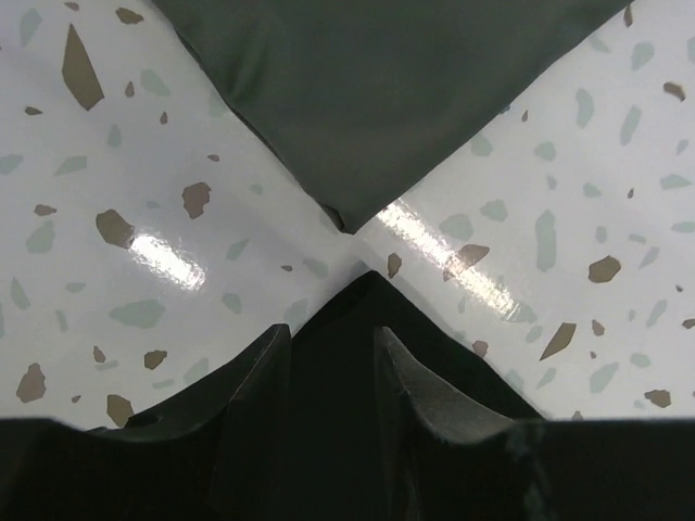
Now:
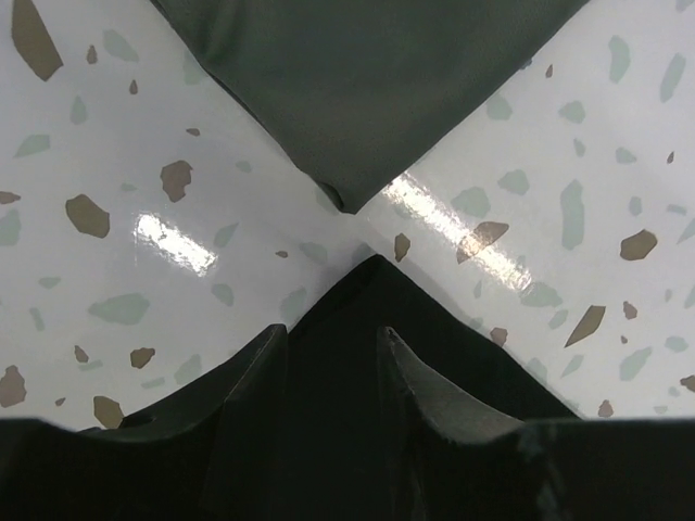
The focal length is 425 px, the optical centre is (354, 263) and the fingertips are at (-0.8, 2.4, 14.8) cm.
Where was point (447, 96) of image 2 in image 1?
[437, 135]
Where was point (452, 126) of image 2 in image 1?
[441, 160]
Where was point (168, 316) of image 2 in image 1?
[181, 321]
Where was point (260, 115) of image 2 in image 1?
[274, 146]
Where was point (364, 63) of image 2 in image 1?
[366, 105]
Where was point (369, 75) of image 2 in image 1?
[370, 115]
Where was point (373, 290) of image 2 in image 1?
[367, 303]
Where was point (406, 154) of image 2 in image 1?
[401, 183]
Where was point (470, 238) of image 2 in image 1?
[455, 258]
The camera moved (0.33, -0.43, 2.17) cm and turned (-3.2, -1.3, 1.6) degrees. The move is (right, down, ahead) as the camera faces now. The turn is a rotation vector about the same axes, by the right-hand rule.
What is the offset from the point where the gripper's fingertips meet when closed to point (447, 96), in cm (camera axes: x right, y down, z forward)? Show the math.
Same point in image 1: (437, 135)
Lens distortion: small
With the camera's turn undone = (437, 135) rotated by (3.2, 1.3, -1.6) degrees = (445, 105)
Parallax in y = 105 - 96 = 9 px, too small to triangulate
Depth ~ 14.8 cm
Right of the camera = (x - centre x) * depth / focal length = (447 - 354) * 14.8 / 425 = 3.2 cm
Down from the camera = (y - centre y) * depth / focal length = (96 - 263) * 14.8 / 425 = -5.8 cm
From the fingertips = (right, down, depth) - fingertips = (3.2, -5.8, 14.8) - (-0.8, 2.4, 14.8) = (4.0, -8.2, 0.0) cm
Between the fingers? no
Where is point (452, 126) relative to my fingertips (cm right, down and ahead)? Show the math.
Same point in image 1: (441, 160)
Lens distortion: small
With the camera's turn undone = (441, 160) rotated by (3.2, 1.3, -1.6) degrees = (449, 131)
Parallax in y = 131 - 126 = 5 px, too small to triangulate
Depth ~ 16.0 cm
Right of the camera = (x - centre x) * depth / focal length = (452 - 354) * 16.0 / 425 = 3.7 cm
Down from the camera = (y - centre y) * depth / focal length = (126 - 263) * 16.0 / 425 = -5.2 cm
From the fingertips = (right, down, depth) - fingertips = (3.7, -5.2, 16.0) - (-0.8, 2.4, 14.8) = (4.5, -7.6, 1.2) cm
Between the fingers? no
